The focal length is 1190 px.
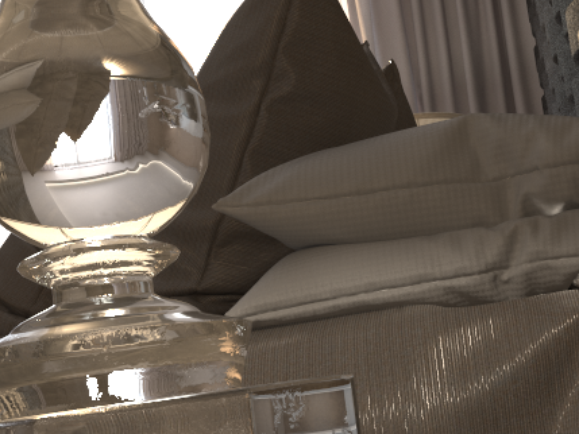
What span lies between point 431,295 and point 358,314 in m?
0.08

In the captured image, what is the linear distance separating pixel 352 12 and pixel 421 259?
3591 millimetres

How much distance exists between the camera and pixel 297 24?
5.21 feet

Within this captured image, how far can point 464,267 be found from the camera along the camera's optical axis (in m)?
1.22

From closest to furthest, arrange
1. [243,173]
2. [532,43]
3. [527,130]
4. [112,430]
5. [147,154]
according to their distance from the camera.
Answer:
[112,430]
[147,154]
[527,130]
[243,173]
[532,43]

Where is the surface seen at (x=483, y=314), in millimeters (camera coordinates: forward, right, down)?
(1174, 194, 98)

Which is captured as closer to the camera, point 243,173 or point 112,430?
point 112,430

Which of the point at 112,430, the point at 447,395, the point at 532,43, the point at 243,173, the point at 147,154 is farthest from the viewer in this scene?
the point at 532,43

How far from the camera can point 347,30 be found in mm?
1631

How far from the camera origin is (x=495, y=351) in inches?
45.2

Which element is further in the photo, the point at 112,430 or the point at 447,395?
the point at 447,395

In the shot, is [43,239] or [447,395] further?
[447,395]

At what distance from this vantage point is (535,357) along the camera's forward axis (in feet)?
3.71

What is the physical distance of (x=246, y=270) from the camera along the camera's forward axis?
5.31 feet

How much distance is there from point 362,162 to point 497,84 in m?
3.45

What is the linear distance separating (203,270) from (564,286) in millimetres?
565

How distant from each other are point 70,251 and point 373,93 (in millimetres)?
1177

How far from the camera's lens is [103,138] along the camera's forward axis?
0.57 m

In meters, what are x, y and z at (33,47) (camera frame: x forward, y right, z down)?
(0.58, -0.12, -0.08)

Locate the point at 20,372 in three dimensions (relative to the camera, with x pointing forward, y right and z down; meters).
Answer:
(0.55, -0.12, 0.07)

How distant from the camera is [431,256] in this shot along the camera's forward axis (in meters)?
1.24

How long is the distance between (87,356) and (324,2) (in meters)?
1.11

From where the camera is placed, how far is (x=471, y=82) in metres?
4.62
